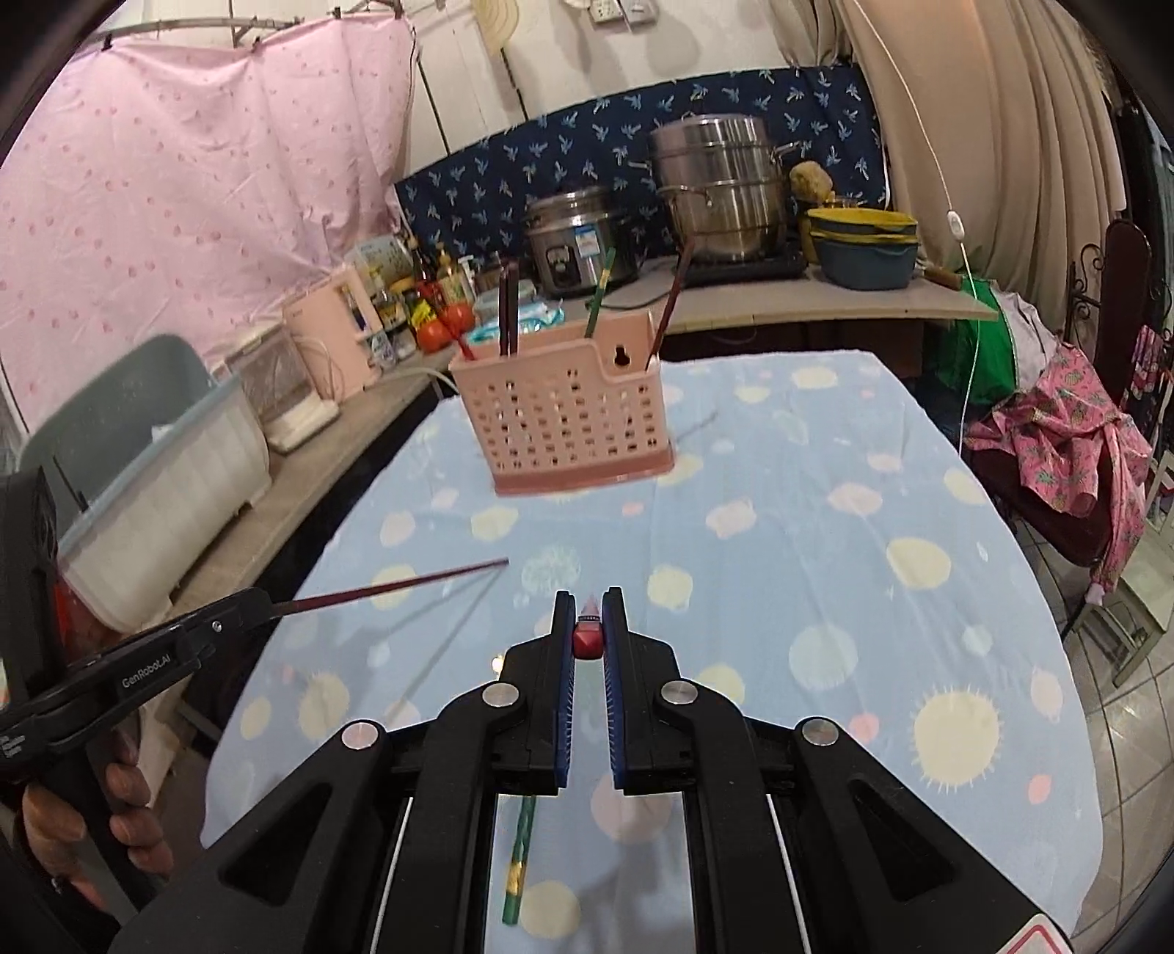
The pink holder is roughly 17.9 centimeters across.
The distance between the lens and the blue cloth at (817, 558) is 30.2 centimeters.
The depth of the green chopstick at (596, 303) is 38.8 centimeters.
